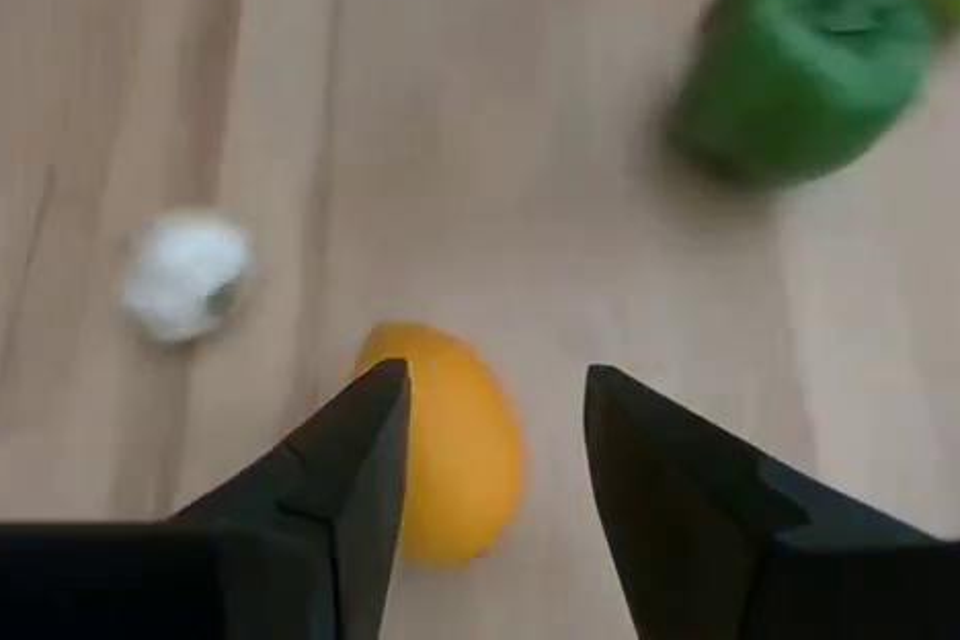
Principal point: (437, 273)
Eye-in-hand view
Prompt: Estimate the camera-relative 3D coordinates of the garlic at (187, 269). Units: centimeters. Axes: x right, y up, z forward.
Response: (-8.6, 0.1, 22.5)

